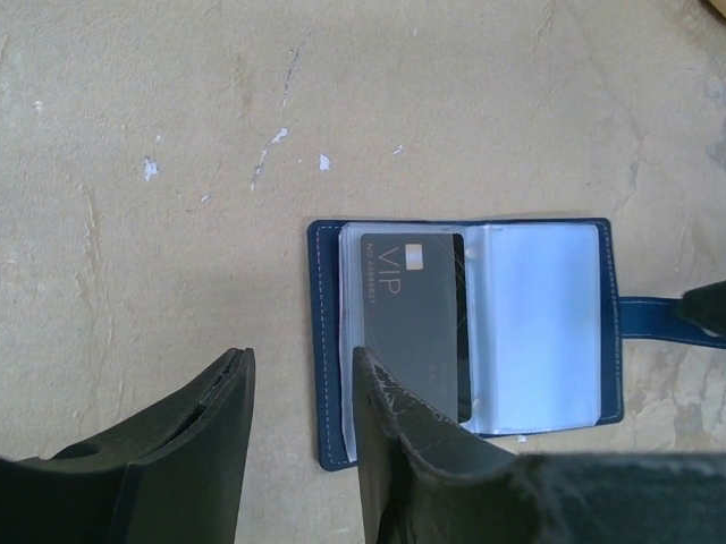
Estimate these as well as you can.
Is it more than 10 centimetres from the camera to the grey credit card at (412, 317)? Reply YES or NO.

YES

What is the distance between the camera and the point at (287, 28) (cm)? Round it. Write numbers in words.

twenty-one centimetres

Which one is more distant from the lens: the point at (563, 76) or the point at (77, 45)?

the point at (563, 76)

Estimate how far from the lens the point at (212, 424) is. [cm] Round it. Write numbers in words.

nine centimetres

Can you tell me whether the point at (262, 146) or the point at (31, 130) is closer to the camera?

the point at (31, 130)

